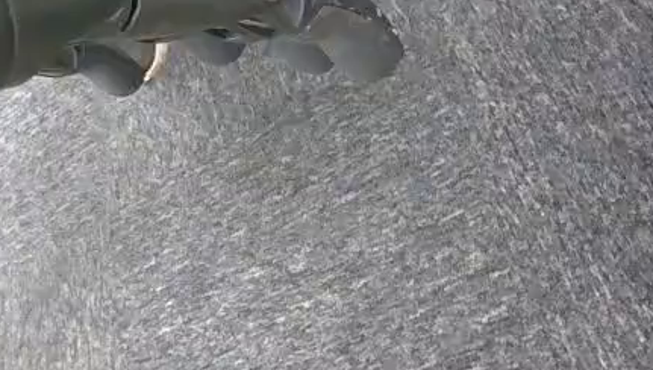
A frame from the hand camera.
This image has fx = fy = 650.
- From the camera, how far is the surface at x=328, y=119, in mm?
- Roughly 697 millimetres.
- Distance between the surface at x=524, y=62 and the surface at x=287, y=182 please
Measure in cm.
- I get 24.6 centimetres.
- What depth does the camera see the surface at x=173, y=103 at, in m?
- Estimated at 0.800 metres.
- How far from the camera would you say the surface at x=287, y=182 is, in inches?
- I'd estimate 27.0 inches.
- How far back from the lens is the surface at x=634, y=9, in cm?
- The depth is 61.4 centimetres.
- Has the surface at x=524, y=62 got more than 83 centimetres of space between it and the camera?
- No
